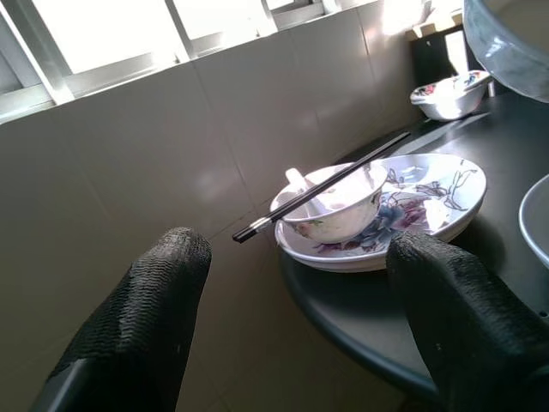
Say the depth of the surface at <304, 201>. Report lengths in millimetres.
361 mm.
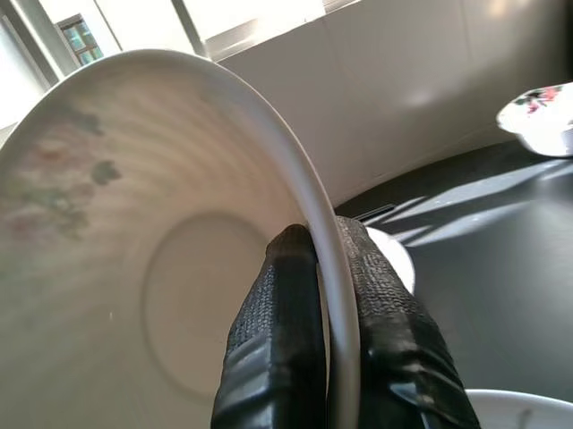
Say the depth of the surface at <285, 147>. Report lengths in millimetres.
70 mm.
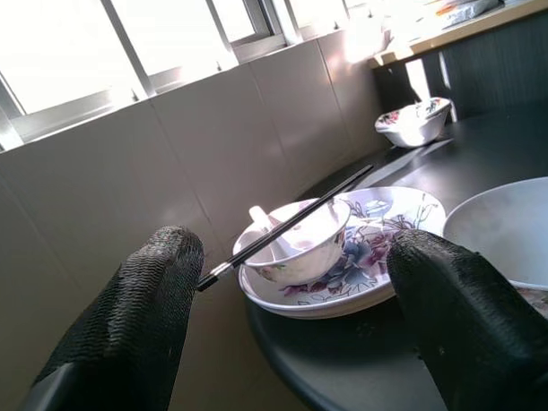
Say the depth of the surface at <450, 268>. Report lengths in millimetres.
74 mm.
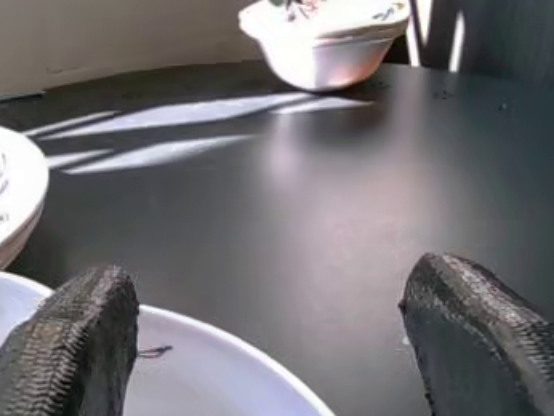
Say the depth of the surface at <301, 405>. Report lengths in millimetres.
167 mm.
